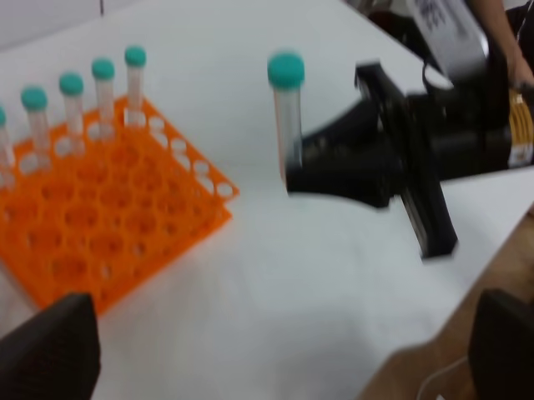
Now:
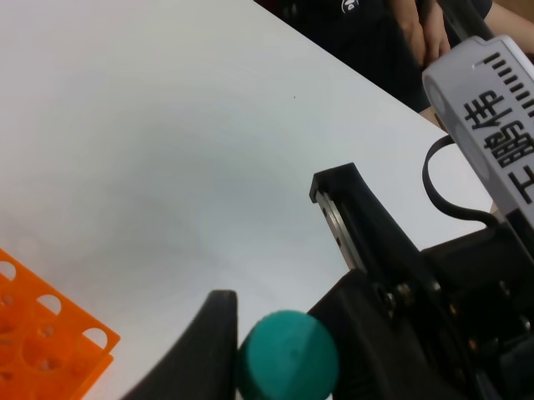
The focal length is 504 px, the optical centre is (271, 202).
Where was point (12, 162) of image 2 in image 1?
[181, 115]
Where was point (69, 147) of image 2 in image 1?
[215, 111]
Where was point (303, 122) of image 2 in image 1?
hidden
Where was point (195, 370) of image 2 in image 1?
on the gripper
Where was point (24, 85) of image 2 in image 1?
[192, 73]
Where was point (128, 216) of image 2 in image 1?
[246, 153]
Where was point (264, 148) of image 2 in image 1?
hidden
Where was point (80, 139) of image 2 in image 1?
[222, 107]
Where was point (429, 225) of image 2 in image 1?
[465, 191]
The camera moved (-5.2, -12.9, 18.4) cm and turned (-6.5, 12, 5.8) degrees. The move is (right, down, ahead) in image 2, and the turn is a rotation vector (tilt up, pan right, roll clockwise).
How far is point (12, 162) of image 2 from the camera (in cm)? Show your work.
Same point in image 1: (181, 115)
Lens distortion: small
Without the rotation = (181, 115) rotated by (6.5, -12, -5.8) degrees = (50, 63)
Disparity in y = 63 - 162 = -99 px
Pixels from centre = 63 - 202 = -139 px
Depth = (focal length * move down - pixels from centre * move ahead) / disparity = (504 * (-12.9) - (-139) * 18.4) / (-99) = (-6501.6 - (-2557.6)) / (-99) = -3944 / (-99) = 39.8 cm
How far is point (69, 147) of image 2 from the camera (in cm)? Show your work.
Same point in image 1: (215, 111)
Lens distortion: small
Without the rotation = (215, 111) rotated by (6.5, -12, -5.8) degrees = (88, 57)
Disparity in y = 57 - 147 = -90 px
Pixels from centre = 57 - 202 = -145 px
Depth = (focal length * move down - pixels from centre * move ahead) / disparity = (504 * (-12.9) - (-145) * 18.4) / (-90) = (-6501.6 - (-2668)) / (-90) = -3833.6 / (-90) = 42.6 cm
